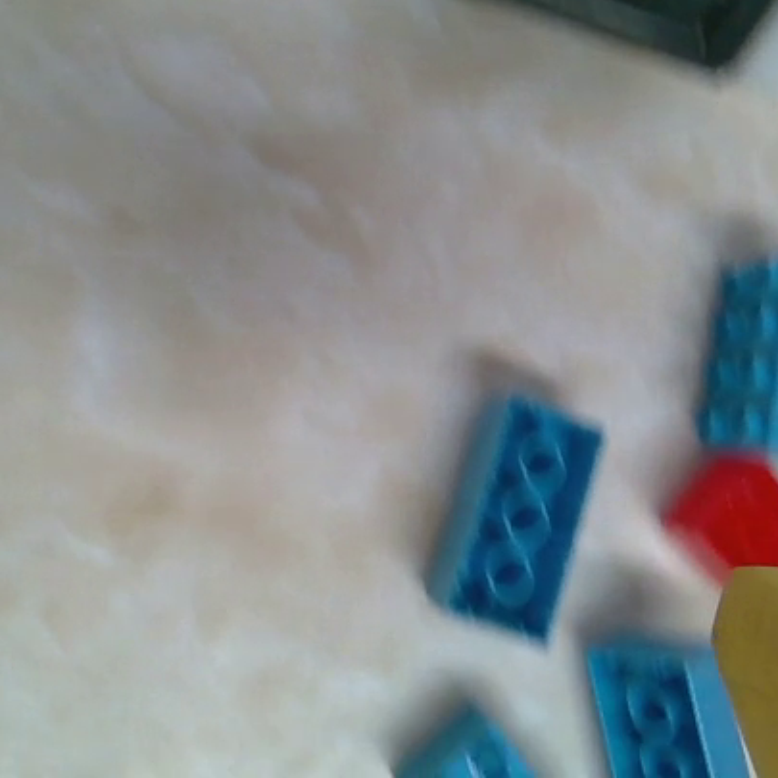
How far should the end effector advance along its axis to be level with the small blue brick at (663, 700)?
About 0.072 m along the axis.
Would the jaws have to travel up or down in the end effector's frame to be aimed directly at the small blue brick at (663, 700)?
It's down.
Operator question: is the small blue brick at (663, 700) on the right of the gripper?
Yes
